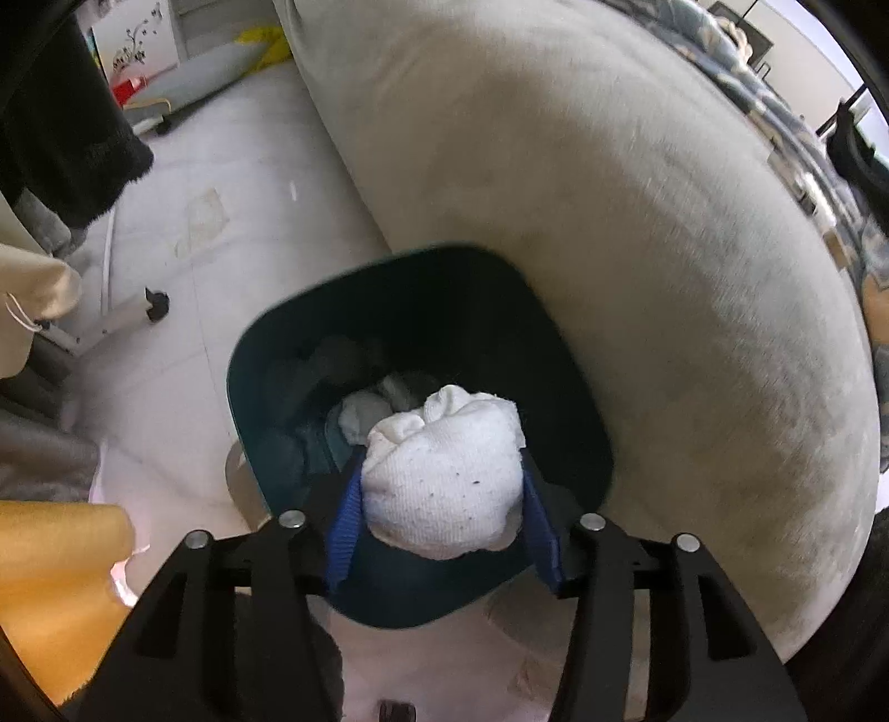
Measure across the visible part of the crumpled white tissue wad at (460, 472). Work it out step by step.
Physical size: about 5.0 cm
Edges: (361, 470), (523, 474)
Size in the image = sqrt((523 - 361)^2 + (474 - 470)^2) = 162 px
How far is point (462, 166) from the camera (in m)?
0.23
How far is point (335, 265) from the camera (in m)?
0.52
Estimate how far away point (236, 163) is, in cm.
54.4
